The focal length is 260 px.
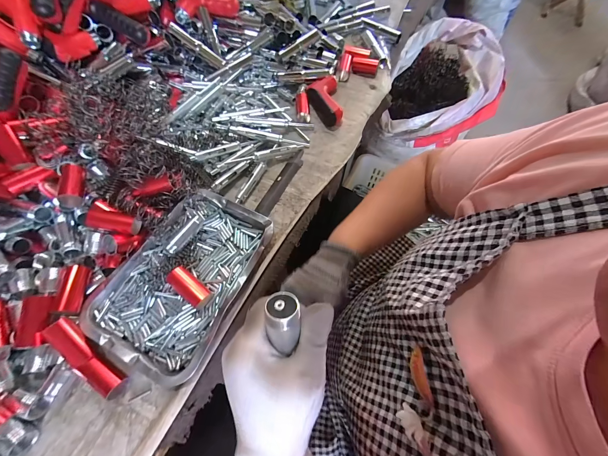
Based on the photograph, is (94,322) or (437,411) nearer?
(437,411)

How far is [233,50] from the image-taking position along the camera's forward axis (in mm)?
611

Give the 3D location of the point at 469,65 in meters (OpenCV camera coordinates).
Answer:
(0.432, -0.425, 0.684)

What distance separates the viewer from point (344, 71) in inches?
24.59

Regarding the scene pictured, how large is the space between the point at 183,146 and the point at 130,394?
0.40 meters

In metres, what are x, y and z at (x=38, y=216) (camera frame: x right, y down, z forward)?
(-0.400, -0.018, 0.394)

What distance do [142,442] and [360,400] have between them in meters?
0.27

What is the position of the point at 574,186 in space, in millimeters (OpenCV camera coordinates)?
(185, -28, 179)

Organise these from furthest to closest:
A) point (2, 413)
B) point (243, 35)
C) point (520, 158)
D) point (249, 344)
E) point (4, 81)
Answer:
point (243, 35) → point (4, 81) → point (2, 413) → point (520, 158) → point (249, 344)

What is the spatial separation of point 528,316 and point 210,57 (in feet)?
2.26

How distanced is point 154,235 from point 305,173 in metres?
0.28

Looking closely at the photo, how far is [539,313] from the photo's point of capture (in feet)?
0.54

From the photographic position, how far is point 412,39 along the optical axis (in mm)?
750

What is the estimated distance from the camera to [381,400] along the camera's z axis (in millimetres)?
245

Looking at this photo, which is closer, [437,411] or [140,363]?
[437,411]

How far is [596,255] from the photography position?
0.15m

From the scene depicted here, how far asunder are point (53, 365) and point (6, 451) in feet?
0.28

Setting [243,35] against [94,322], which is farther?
[243,35]

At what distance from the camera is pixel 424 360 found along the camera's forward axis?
0.698 ft

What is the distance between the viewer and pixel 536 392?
146mm

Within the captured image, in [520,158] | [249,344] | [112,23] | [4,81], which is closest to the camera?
[249,344]

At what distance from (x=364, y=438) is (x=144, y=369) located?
0.27m

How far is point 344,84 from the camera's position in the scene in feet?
2.05
